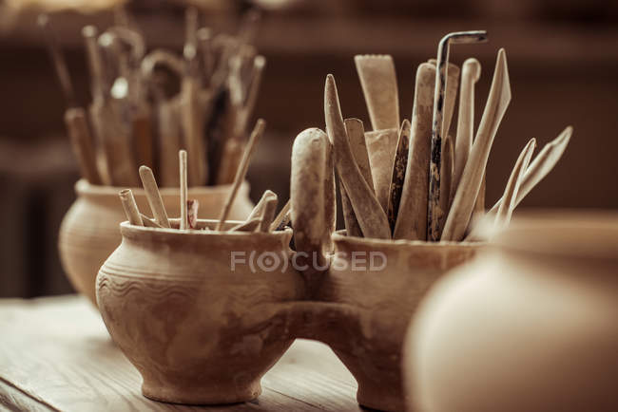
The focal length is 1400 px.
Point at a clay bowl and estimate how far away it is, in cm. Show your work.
Pixel: (198, 309)
Endpoints: (97, 283), (293, 338)
Apparent size = √((293 − 97)² + (338 − 283)²) = 204 px
Physical size ≈ 12.0 cm
Distance from the camera = focal length × physical size ÷ apparent size = 1400 × 12.0 ÷ 204 = 82.4 cm
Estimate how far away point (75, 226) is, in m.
1.091
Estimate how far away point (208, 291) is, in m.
0.817
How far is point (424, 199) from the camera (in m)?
0.854
